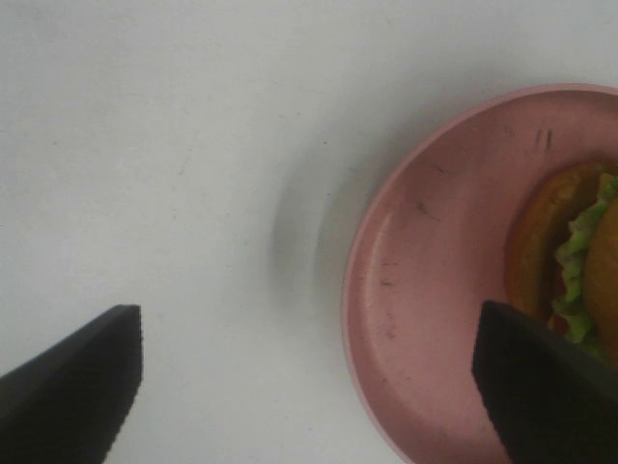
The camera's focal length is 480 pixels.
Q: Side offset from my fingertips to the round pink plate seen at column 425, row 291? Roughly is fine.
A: Right 59 millimeters
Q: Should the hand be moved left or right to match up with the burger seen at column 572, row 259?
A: Right
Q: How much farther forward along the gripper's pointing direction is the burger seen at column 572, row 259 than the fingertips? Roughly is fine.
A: 88 millimeters
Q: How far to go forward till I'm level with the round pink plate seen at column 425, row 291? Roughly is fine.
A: 103 millimeters
